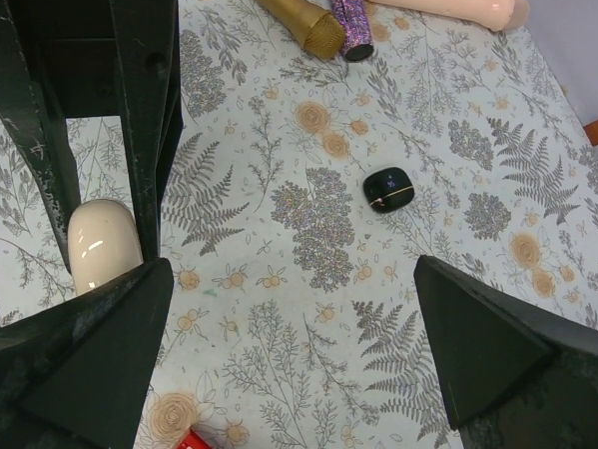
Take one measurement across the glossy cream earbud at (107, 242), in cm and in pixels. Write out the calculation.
Real size ≈ 2.3 cm
Edge pixels: (68, 251), (137, 236)
Size in pixels = sqrt((137 - 68)^2 + (251 - 236)^2) = 71 px
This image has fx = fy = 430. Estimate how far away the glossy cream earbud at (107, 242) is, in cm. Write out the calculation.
Depth = focal length * real size / size in pixels = 430 * 2.3 / 71 = 13.9 cm
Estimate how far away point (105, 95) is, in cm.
19.6
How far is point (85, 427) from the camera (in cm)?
8.9
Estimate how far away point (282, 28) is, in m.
0.509
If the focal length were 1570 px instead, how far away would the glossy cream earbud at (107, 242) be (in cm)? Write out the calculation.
Depth = focal length * real size / size in pixels = 1570 * 2.3 / 71 = 50.9 cm
